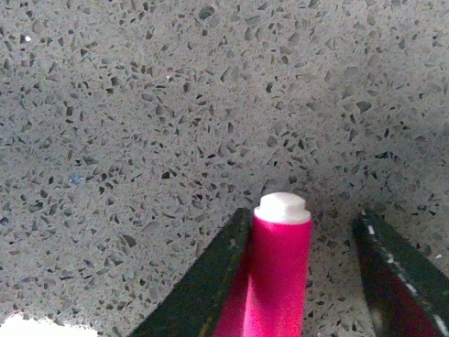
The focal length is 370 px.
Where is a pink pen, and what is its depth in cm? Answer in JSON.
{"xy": [282, 223], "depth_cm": 8.6}
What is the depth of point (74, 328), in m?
0.108
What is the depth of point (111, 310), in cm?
10.7
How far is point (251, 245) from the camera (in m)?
0.091
